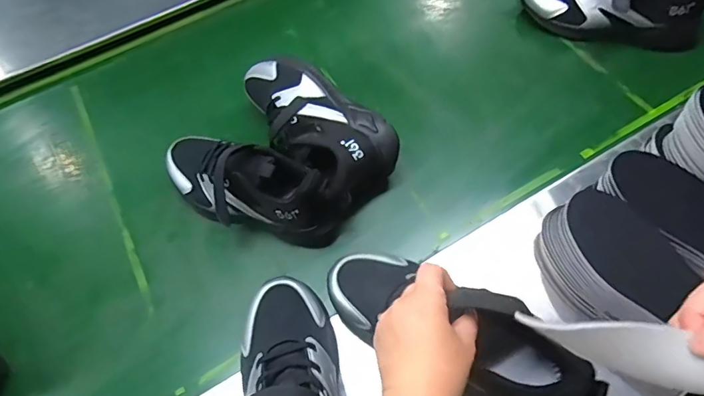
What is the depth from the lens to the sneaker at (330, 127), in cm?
58.4
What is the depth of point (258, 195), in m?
0.50
